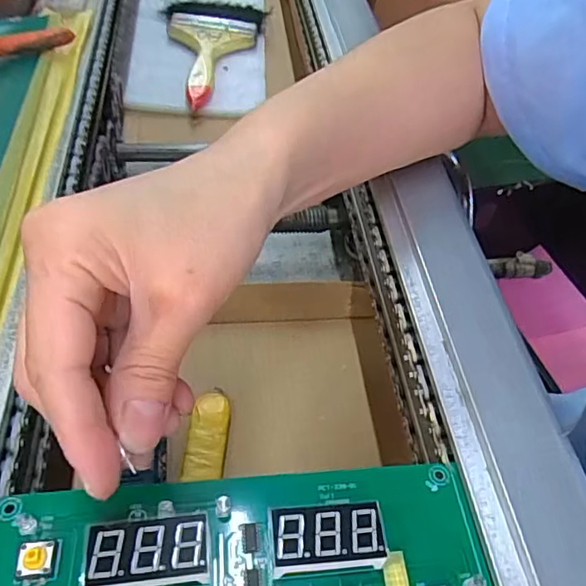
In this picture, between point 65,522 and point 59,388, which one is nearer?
point 59,388

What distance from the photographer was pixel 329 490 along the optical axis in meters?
0.204

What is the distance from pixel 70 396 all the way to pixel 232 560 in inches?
3.05

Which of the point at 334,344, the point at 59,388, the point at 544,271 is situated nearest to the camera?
the point at 59,388

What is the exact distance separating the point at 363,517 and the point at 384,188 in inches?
7.24

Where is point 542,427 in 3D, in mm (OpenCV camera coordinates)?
(97, 52, 210)

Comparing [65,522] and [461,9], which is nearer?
[65,522]

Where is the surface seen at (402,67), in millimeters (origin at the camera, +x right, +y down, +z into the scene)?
(54, -110, 276)

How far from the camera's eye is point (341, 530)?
182 mm

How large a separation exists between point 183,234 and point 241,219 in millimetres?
21

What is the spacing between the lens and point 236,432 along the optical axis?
324mm

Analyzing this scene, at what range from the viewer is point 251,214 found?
19.2cm

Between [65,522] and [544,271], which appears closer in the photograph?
[65,522]

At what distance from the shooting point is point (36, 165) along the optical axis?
1.003ft

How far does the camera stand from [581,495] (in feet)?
0.642

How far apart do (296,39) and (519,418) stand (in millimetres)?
614

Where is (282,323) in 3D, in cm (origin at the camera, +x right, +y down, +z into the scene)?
(-0.7, 2.1, 38.3)

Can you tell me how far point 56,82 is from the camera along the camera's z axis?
1.205 ft

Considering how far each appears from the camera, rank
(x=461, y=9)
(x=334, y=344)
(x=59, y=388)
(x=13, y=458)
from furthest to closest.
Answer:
(x=334, y=344) > (x=461, y=9) > (x=13, y=458) > (x=59, y=388)

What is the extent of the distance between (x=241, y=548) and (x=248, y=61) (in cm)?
56.5

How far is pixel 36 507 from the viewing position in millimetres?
193

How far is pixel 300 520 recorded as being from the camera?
0.183 m

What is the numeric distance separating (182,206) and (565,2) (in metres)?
0.198
